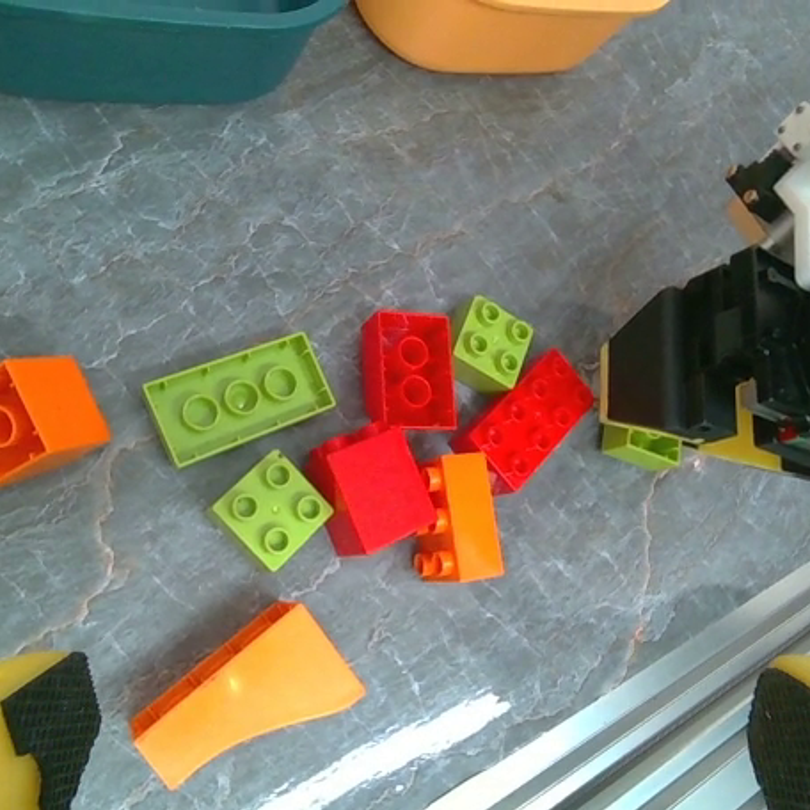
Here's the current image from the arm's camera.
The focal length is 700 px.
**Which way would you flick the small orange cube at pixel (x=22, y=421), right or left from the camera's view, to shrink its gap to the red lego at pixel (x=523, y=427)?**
Right.

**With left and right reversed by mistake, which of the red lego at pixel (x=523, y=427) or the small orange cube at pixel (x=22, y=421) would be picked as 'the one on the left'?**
The red lego.

